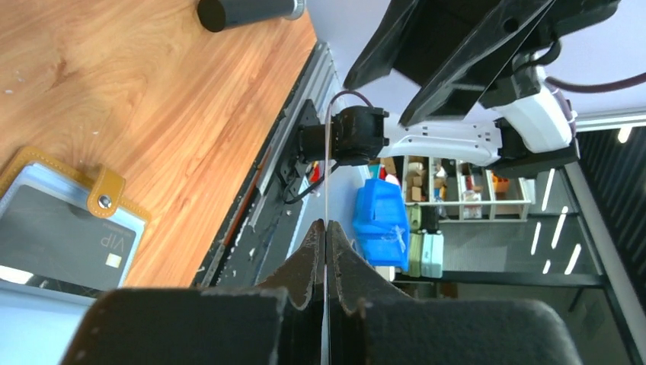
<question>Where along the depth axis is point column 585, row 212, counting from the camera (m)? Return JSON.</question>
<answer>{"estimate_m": 4.155}</answer>
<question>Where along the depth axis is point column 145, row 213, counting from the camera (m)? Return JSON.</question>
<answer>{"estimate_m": 0.279}</answer>
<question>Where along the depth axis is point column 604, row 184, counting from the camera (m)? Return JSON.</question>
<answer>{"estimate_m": 4.048}</answer>
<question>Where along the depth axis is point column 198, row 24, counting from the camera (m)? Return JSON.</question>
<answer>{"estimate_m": 0.358}</answer>
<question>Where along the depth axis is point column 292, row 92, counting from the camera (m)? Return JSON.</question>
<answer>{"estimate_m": 0.577}</answer>
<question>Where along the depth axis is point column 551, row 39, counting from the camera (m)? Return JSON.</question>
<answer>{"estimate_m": 0.271}</answer>
